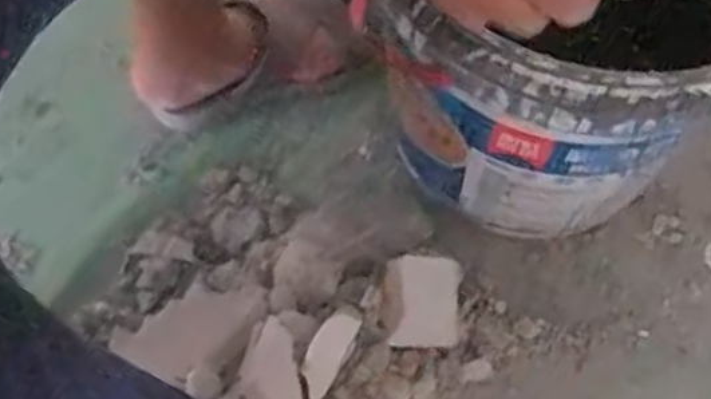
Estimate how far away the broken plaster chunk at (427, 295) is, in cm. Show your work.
Edge pixels: (421, 255), (421, 348)
Physical size: about 7.9 cm
Size in pixels = 348 - 255 = 93 px
Focal length: about 870 px
Depth = focal length * physical size / size in pixels = 870 * 7.9 / 93 = 73.9 cm
